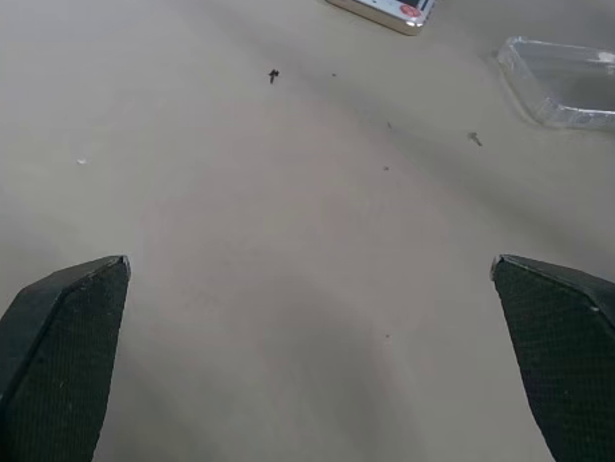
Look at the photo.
The range from the camera to point [218, 330] is 6 inches.
The camera is separated from point [512, 151] by 9 inches.
The 3D distance between point [512, 151] and point [190, 334] comes to 6 inches.
Point [488, 46] sits deeper in the scene than point [570, 350], by 8 inches.
The estimated depth of point [114, 170] from the camera is 7 inches.
In the real scene, point [114, 170] and point [570, 350] are separated by 6 inches, point to point.
The camera sees point [190, 334] at a depth of 5 inches.
